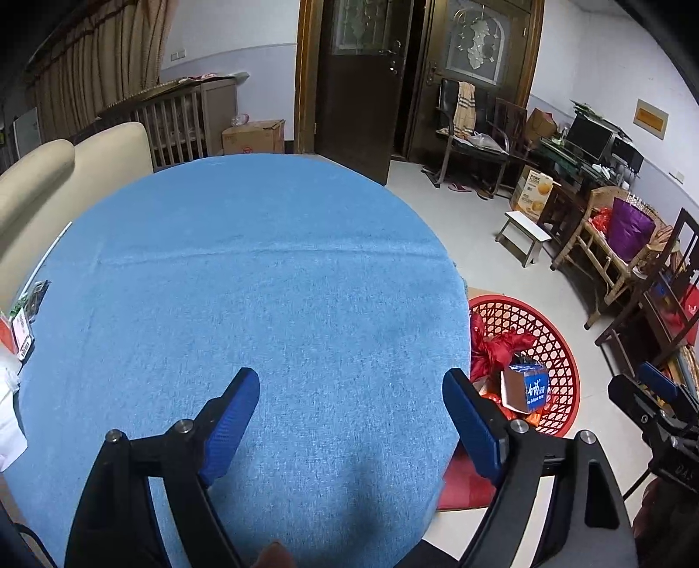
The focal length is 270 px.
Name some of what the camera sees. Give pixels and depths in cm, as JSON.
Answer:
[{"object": "bench", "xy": [528, 226], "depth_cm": 134.0}]

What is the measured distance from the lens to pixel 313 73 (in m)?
1.716

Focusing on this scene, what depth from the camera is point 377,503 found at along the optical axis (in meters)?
0.151

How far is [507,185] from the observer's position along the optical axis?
85.74 inches

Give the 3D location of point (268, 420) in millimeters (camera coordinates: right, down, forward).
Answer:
(-62, 95, 189)

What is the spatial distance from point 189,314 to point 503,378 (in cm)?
38.1

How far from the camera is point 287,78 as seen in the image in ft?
5.634

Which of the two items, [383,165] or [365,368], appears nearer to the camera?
[365,368]

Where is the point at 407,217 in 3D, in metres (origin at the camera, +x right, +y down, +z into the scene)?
(0.096, -0.133, 0.411)

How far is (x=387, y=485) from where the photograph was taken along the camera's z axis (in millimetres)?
162

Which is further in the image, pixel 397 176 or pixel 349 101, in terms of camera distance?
pixel 397 176

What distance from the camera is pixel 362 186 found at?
0.478m

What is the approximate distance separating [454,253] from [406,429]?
4.520ft

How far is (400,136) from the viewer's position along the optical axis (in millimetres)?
2358

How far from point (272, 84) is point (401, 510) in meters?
2.707

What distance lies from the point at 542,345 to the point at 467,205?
1.815 m

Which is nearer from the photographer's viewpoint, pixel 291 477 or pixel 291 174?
pixel 291 477

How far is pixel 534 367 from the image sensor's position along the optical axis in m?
0.312
